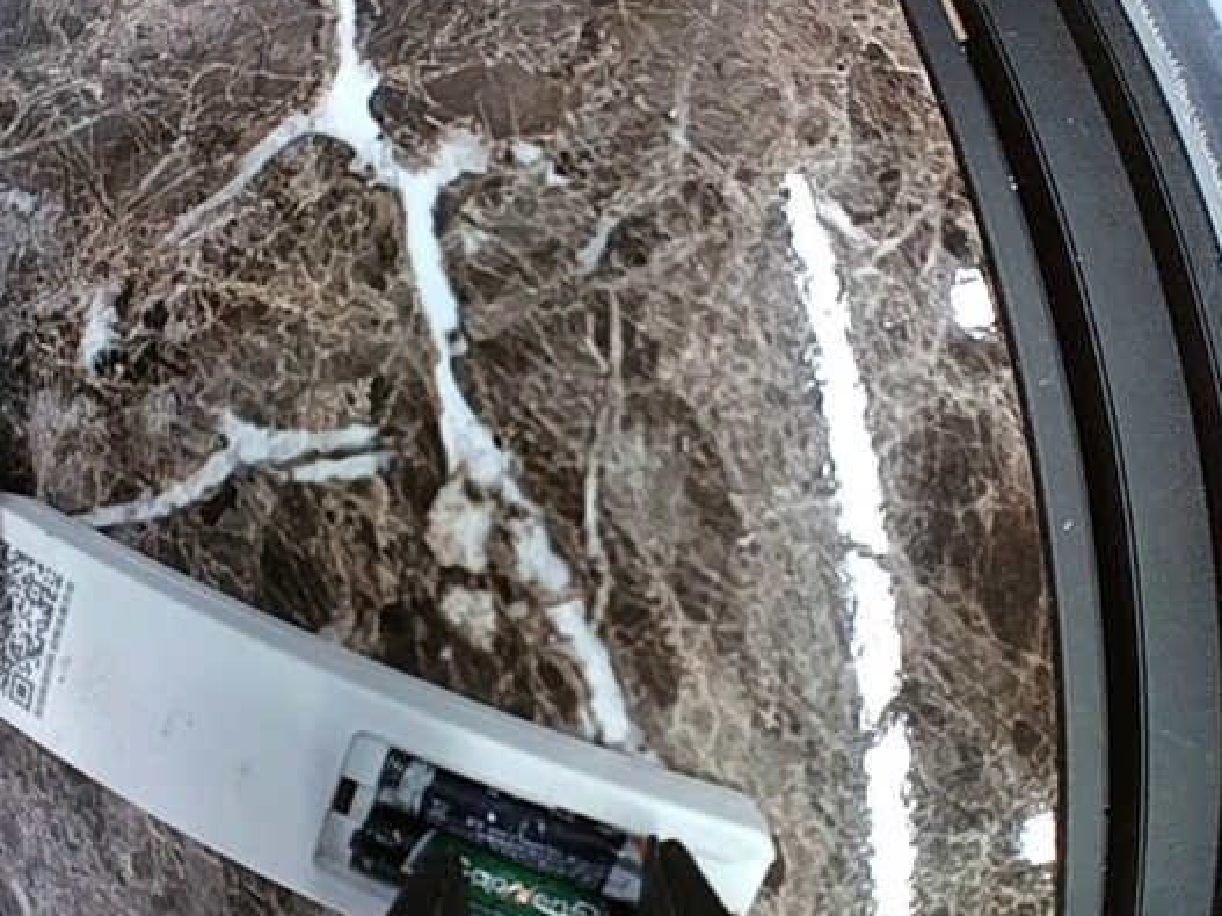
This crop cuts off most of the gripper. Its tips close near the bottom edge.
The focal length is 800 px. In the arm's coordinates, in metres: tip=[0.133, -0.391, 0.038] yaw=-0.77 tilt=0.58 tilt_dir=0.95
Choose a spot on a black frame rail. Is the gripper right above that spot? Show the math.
Black frame rail: at (1114, 478)
Going straight down, the gripper lands at: (561, 855)
Gap right in the picture ≈ 0.098 m
Gap up in the picture ≈ 0.052 m
Picture right, in the arm's axes = (cos(yaw), sin(yaw)) = (cos(-0.77), sin(-0.77)) = (0.718, -0.696)
Picture up, in the arm's axes = (-sin(yaw), cos(yaw)) = (0.696, 0.718)
Move = gap right × picture right + gap up × picture up = 0.098 × (0.718, -0.696) + 0.052 × (0.696, 0.718) = (0.107, -0.031) m
New position = tip + move = (0.133, -0.391) + (0.107, -0.031) = (0.240, -0.422) m
Length of the move = √(0.107² + (-0.031)²) = 0.111 m
Lined up (within 0.02 m)? 0.111 ≥ 0.02, so no
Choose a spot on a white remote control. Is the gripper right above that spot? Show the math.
White remote control: at (188, 696)
Going straight down, the gripper lands at: (561, 855)
Gap right in the picture ≈ -0.055 m
Gap up in the picture ≈ 0.021 m
Picture right, in the arm's axes = (cos(yaw), sin(yaw)) = (cos(-0.77), sin(-0.77)) = (0.718, -0.696)
Picture up, in the arm's axes = (-sin(yaw), cos(yaw)) = (0.696, 0.718)
Move = gap right × picture right + gap up × picture up = -0.055 × (0.718, -0.696) + 0.021 × (0.696, 0.718) = (-0.025, 0.053) m
New position = tip + move = (0.133, -0.391) + (-0.025, 0.053) = (0.108, -0.338) m
Length of the move = √((-0.025)² + 0.053²) = 0.059 m
Lined up (within 0.02 m)? 0.059 ≥ 0.02, so no
